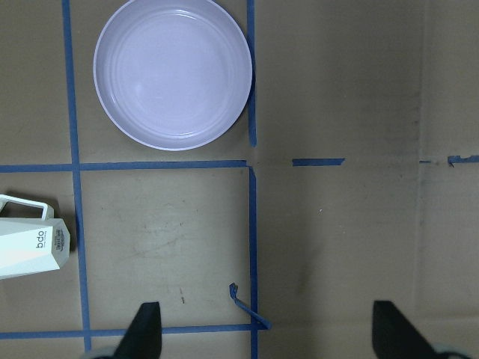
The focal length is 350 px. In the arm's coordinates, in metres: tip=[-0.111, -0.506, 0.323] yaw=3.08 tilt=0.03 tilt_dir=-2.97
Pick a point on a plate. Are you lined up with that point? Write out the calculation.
Plate: pixel (174, 69)
Spot straight below the gripper: (243, 198)
Offset right in the picture ≈ -0.090 m
Offset up in the picture ≈ 0.176 m
Picture right, in the arm's axes = (cos(yaw), sin(yaw)) = (cos(3.08), sin(3.08)) = (-0.998, 0.062)
Picture up, in the arm's axes = (-sin(yaw), cos(yaw)) = (-0.062, -0.998)
Move = offset right · picture right + offset up · picture up = -0.090 · (-0.998, 0.062) + 0.176 · (-0.062, -0.998) = (0.079, -0.181) m
Target = tip + move = (-0.111, -0.506) + (0.079, -0.181) = (-0.032, -0.687) m
Length of the move = √(0.079² + (-0.181)²) = 0.197 m
Lined up (within 0.02 m)? 0.197 ≥ 0.02, so no
